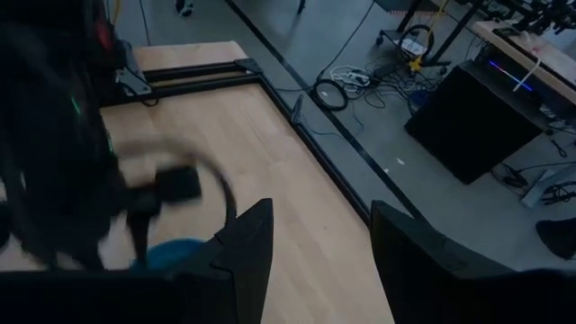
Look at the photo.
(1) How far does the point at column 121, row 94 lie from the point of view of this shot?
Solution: 2.0 ft
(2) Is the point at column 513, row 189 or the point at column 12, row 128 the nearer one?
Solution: The point at column 12, row 128
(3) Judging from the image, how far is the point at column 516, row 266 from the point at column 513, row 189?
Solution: 2.4 ft
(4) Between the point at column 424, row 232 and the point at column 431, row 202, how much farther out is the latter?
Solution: 5.8 ft
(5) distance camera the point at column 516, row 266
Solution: 5.7 ft
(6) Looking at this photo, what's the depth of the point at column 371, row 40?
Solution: 10.0 ft
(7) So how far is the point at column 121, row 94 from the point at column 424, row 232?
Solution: 2.2 ft
